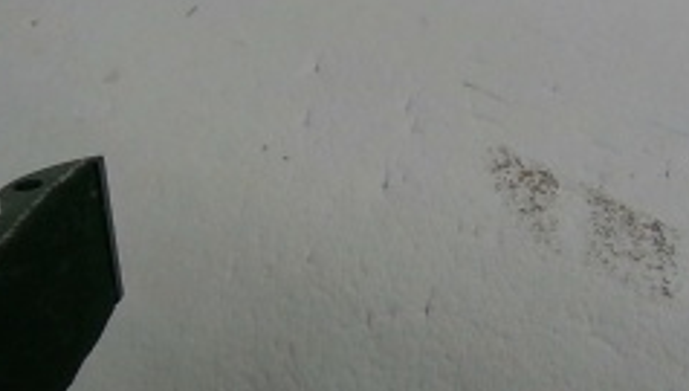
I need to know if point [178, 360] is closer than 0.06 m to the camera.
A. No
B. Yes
A
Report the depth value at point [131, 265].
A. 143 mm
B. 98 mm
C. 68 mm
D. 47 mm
A
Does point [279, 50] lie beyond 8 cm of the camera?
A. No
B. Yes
B
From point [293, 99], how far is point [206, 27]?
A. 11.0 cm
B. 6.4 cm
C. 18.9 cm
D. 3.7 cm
D
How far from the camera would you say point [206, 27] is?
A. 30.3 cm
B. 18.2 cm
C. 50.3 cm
B
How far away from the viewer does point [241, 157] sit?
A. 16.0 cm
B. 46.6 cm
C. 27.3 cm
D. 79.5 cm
A
